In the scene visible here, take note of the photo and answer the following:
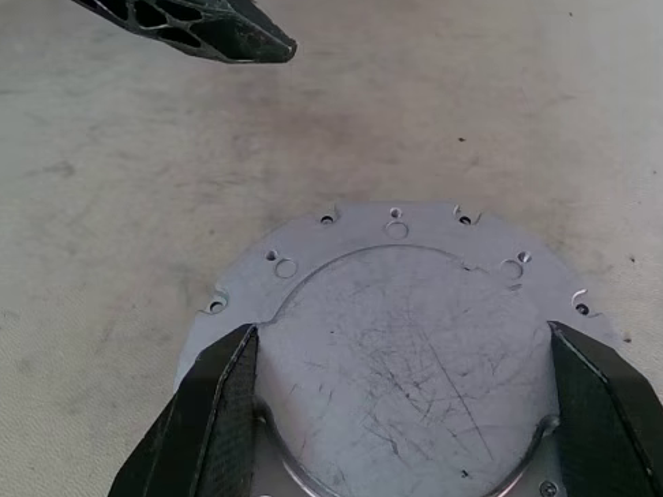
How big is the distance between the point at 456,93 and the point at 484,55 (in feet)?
0.064

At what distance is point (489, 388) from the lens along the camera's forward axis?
0.093 metres

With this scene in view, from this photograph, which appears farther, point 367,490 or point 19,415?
point 19,415

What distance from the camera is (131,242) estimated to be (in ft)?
0.439

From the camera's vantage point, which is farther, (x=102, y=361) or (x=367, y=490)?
(x=102, y=361)

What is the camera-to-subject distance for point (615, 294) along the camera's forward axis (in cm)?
10.9

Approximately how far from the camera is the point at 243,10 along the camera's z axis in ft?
0.369

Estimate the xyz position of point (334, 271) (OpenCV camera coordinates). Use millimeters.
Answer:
(1, 5, 113)

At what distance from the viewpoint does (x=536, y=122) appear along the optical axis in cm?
14.3

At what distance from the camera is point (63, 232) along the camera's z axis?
0.453 feet

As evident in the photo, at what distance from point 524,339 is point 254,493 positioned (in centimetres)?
5.6

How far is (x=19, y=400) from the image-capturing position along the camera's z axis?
0.113 metres

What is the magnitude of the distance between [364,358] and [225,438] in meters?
0.031

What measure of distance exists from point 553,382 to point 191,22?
0.101m

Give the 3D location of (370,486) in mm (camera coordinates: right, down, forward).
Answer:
(6, 38, 86)

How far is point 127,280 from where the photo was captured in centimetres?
12.7

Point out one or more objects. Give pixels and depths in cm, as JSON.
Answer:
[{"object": "lid", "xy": [389, 239], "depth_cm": 11.4}]
